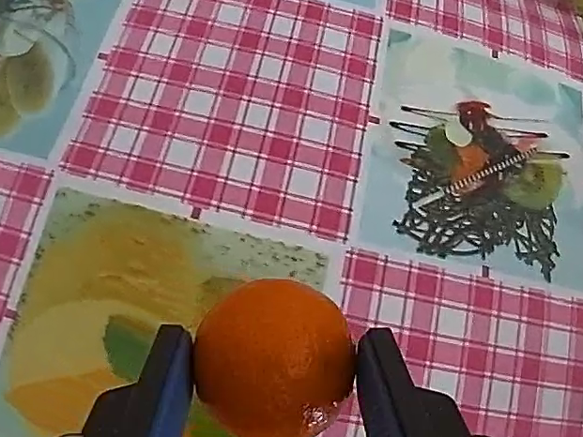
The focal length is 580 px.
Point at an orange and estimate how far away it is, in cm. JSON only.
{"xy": [276, 360], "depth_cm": 11.2}
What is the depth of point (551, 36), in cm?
30.0
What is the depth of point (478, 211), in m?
0.250
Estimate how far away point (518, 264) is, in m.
0.240
